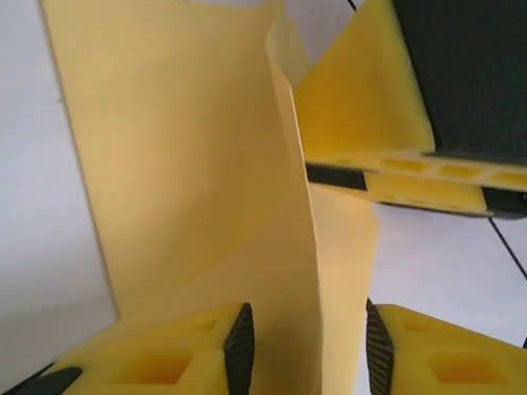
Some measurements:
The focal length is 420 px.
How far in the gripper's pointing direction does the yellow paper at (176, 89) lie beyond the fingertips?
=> 58 millimetres
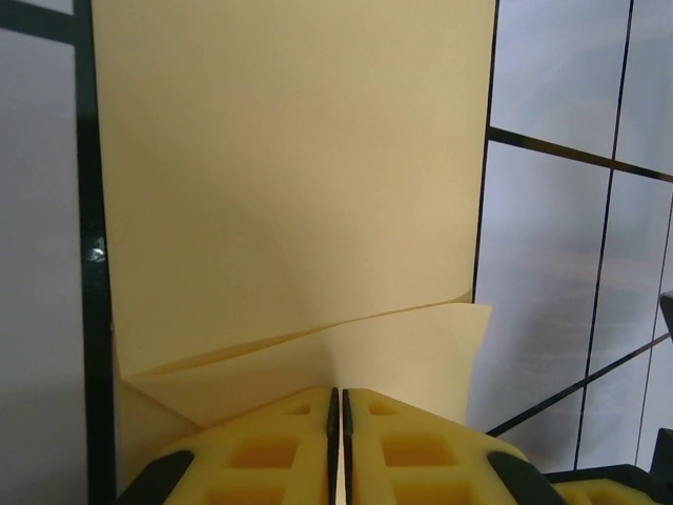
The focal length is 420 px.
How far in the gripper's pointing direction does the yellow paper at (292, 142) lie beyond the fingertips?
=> 13 millimetres
